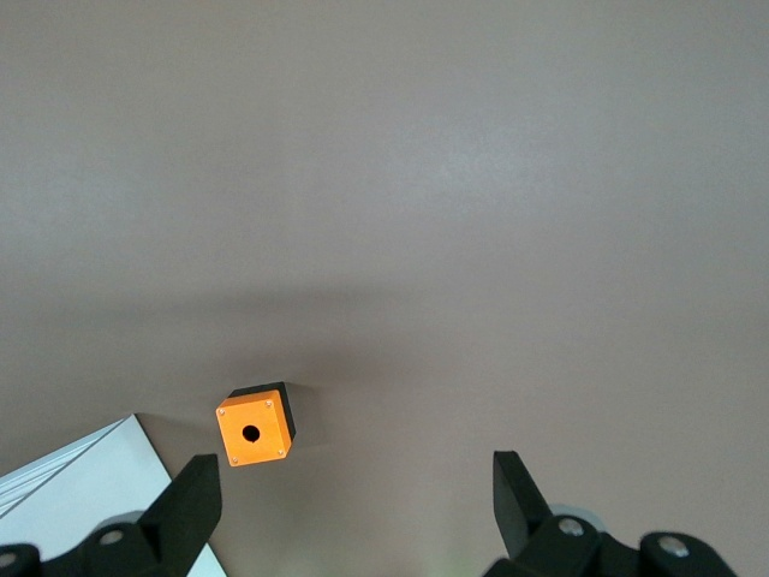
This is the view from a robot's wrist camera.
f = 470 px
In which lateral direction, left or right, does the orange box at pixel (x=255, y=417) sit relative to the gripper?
left
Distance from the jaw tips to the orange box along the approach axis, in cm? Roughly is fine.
38
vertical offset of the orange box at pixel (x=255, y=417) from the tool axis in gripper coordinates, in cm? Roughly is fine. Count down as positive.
14
